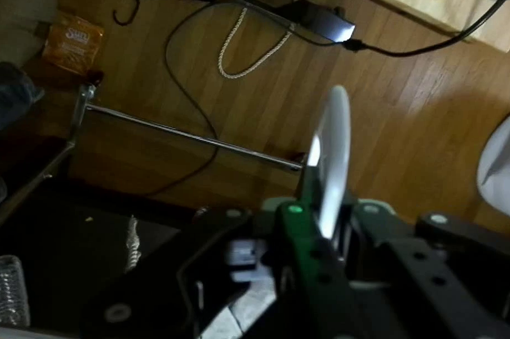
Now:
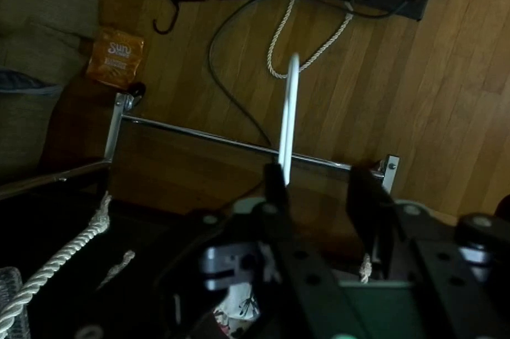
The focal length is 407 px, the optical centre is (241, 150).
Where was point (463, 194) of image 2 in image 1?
[358, 179]
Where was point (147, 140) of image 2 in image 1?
[103, 124]
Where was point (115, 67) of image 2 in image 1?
[72, 53]
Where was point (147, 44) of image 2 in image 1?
[106, 33]
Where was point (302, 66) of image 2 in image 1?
[247, 69]
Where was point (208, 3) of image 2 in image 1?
[167, 1]
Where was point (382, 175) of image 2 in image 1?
[304, 165]
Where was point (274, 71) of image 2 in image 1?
[224, 71]
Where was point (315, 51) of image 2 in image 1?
[259, 58]
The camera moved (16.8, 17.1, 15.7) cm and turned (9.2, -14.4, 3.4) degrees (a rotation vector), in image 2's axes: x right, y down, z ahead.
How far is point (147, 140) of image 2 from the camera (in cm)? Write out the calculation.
Match in image 1: (103, 124)
Lens distortion: small
With the camera's turn undone = (103, 124) rotated by (-9.2, 14.4, -3.4) degrees = (211, 194)
Shift in x = 211 - 147 = 64 px
Pixels from centre = 211 - 241 = -30 px
Depth = (focal length * move right - pixels from centre * move ahead) / shift = (407 * 16.8 - (-30) * 15.7) / 64 = (6837.6 - (-471)) / 64 = 7308.6 / 64 = 114.2 cm
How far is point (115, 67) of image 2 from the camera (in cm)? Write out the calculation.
Match in image 1: (72, 53)
Lens distortion: small
With the camera's turn undone = (72, 53) rotated by (-9.2, 14.4, -3.4) degrees = (182, 131)
Shift in x = 182 - 115 = 67 px
Pixels from centre = 182 - 241 = -59 px
Depth = (focal length * move right - pixels from centre * move ahead) / shift = (407 * 16.8 - (-59) * 15.7) / 67 = (6837.6 - (-926.3)) / 67 = 7763.9 / 67 = 115.9 cm
